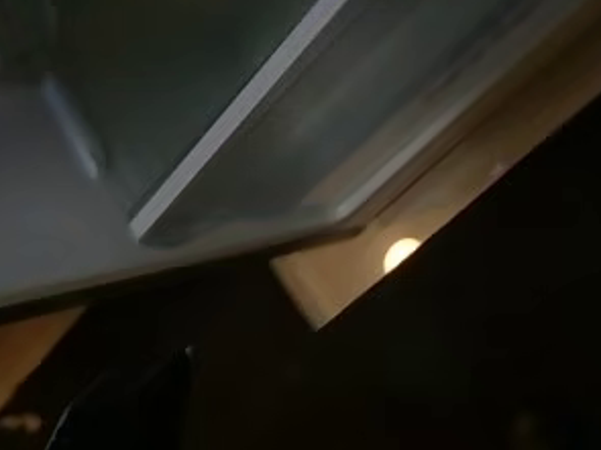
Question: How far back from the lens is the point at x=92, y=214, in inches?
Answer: Roughly 19.3 inches from the viewpoint.

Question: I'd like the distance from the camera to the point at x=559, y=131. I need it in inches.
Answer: Close to 26.5 inches.

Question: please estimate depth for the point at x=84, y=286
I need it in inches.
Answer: Close to 18.7 inches.

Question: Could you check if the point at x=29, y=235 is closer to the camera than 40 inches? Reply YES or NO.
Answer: YES

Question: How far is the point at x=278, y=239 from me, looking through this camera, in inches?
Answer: Estimated at 24.9 inches.

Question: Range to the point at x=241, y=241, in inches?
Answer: Approximately 23.0 inches.

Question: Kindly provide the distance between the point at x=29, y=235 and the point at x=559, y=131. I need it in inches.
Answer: Around 16.9 inches, point to point.

